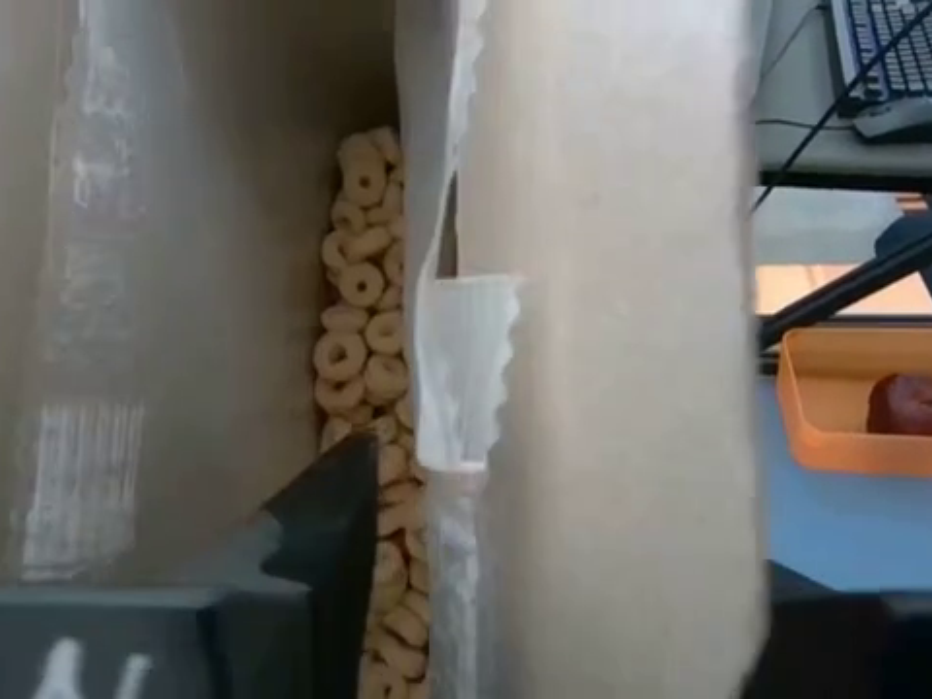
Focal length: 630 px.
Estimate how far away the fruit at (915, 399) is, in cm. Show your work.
Real size ≈ 5.3 cm
Edge pixels: (914, 436), (917, 375)
Apparent size = √((917 - 914)² + (436 - 375)²) = 61 px
Distance = focal length · real size / apparent size = 630 · 5.3 / 61 = 54.7 cm
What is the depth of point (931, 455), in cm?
52.0
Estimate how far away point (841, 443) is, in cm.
53.5
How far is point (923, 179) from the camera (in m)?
0.747
